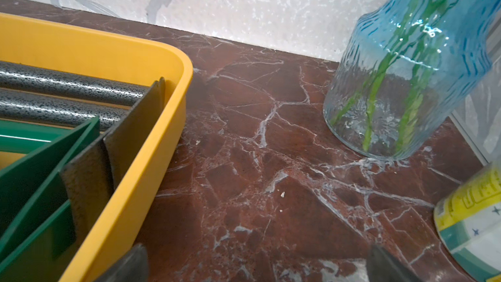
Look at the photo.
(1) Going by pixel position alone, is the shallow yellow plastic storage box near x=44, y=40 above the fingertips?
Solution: yes
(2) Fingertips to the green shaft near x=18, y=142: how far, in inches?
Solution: about 7.8 in
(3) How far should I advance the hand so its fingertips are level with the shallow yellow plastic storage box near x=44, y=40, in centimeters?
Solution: about 18.0 cm
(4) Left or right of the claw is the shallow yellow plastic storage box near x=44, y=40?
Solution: left
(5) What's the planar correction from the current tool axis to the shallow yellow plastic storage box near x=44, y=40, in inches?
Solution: left: 8.8 in, up: 2.4 in
